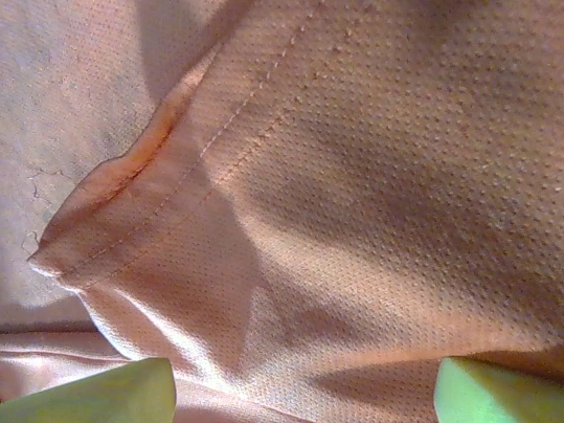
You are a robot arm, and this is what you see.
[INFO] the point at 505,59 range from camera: 6.5 centimetres
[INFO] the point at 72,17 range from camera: 12.7 centimetres
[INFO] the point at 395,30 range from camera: 7.3 centimetres
